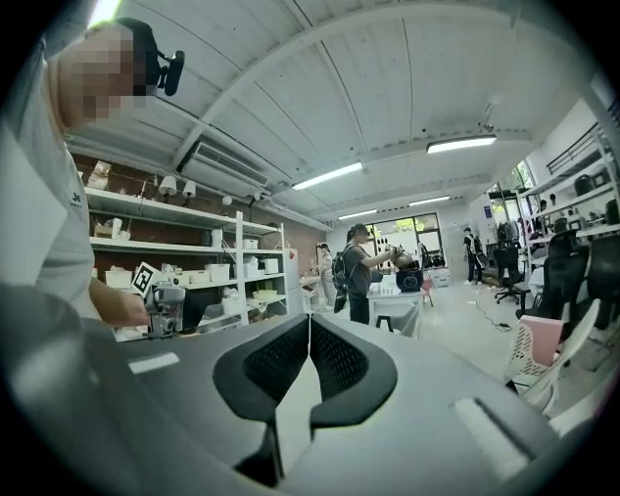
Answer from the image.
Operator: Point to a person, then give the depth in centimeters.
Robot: (x=357, y=268), 147cm
